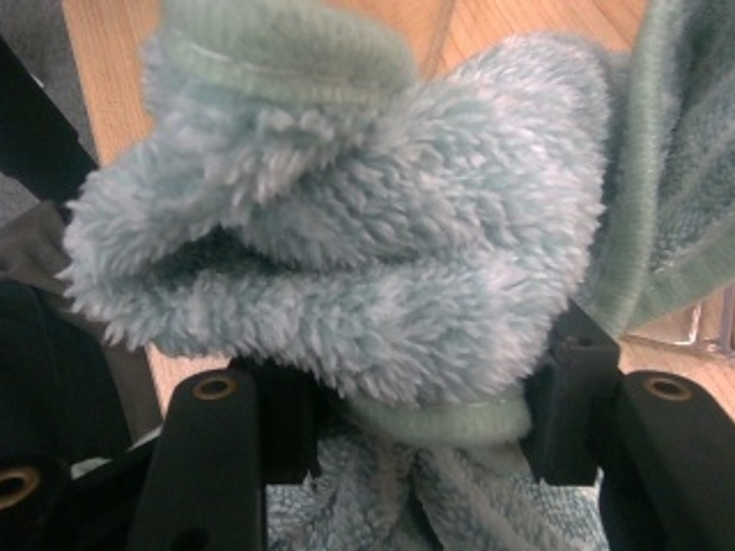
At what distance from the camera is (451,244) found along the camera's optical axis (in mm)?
71

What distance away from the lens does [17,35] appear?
1.039 m

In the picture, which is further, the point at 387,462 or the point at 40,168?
the point at 40,168

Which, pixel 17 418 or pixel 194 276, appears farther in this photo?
pixel 17 418

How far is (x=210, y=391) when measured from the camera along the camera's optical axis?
0.237ft

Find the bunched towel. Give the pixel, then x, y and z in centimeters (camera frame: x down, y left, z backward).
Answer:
(373, 251), at (-0.3, -0.1, -7.0)

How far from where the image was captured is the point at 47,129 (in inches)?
13.19

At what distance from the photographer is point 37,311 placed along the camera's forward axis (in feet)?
0.762

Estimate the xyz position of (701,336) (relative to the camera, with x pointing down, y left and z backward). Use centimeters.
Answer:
(1.4, -7.7, -11.5)

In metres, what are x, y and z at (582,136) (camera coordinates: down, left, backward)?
(-0.022, -0.034, -0.079)

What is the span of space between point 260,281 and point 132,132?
115 mm

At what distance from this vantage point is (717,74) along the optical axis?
0.087 m

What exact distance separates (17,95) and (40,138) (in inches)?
1.35

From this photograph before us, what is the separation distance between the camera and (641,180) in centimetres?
9.0

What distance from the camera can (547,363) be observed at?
75 mm

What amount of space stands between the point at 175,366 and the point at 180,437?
0.064 meters

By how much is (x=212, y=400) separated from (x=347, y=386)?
0.063ft

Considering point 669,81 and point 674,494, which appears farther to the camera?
point 669,81
